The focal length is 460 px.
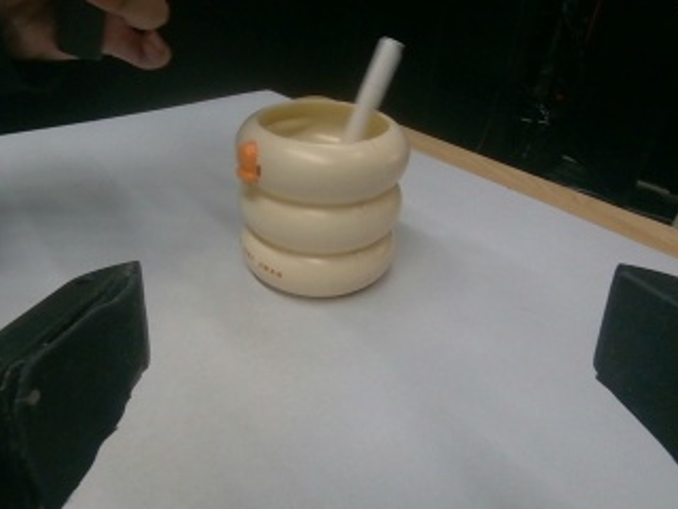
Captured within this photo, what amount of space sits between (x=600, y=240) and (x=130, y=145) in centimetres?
45.4

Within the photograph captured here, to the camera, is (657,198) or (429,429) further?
(657,198)

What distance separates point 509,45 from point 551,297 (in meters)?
1.309

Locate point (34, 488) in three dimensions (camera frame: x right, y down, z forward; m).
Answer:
(-0.039, 0.030, 0.058)

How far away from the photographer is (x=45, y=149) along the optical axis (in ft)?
1.513

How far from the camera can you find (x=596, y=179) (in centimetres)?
187.4

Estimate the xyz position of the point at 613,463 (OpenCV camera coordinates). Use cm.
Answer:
(12.1, 9.3, 20.7)

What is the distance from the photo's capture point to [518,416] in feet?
0.736

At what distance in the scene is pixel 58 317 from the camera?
0.215 ft

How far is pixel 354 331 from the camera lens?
0.875ft

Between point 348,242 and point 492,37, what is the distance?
1.377m

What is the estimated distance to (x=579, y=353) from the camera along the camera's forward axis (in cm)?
26.4

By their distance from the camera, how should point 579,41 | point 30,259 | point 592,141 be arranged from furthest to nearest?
point 592,141, point 579,41, point 30,259

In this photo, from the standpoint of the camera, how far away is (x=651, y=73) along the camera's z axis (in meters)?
1.602

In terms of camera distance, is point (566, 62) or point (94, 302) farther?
point (566, 62)

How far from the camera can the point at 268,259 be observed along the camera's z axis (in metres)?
0.275

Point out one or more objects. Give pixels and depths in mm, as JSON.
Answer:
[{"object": "cup", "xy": [320, 213], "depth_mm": 250}]

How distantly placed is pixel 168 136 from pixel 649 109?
1.766m
